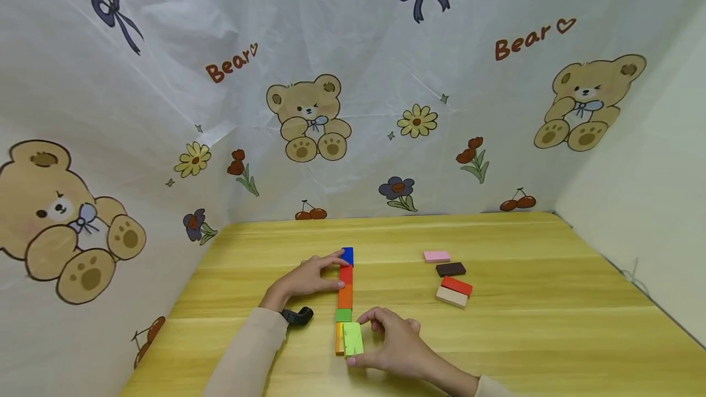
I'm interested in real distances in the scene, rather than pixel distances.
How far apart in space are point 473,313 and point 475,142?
43.3 cm

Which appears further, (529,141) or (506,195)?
(506,195)

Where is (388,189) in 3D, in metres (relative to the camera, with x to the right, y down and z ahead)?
(0.109, -0.028, 0.721)

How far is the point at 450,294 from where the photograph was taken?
544 mm

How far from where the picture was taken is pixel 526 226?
733mm

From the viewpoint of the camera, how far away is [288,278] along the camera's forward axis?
0.542 m

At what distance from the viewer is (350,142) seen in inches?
25.68

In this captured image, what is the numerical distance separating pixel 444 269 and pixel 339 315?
0.266 m

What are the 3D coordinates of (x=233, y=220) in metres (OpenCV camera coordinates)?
(-0.357, 0.075, 0.791)

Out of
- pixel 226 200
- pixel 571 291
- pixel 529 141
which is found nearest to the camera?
pixel 571 291

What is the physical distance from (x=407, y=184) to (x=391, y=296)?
0.322 metres

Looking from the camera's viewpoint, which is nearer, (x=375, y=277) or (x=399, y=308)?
(x=399, y=308)

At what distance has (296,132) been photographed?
61.1cm

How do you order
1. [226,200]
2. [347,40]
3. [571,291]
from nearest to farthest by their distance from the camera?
[347,40], [571,291], [226,200]

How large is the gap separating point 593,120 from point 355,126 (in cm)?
54.1

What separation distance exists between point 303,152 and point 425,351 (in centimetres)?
52.3

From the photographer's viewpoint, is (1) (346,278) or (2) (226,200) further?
(2) (226,200)

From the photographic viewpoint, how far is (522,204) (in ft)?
2.537

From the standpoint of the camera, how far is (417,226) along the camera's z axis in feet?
2.440

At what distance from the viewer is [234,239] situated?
73.6 centimetres

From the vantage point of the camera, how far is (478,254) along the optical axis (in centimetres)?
64.6

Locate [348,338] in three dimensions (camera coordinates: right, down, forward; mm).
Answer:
(-2, 257, 428)

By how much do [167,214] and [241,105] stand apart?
311mm
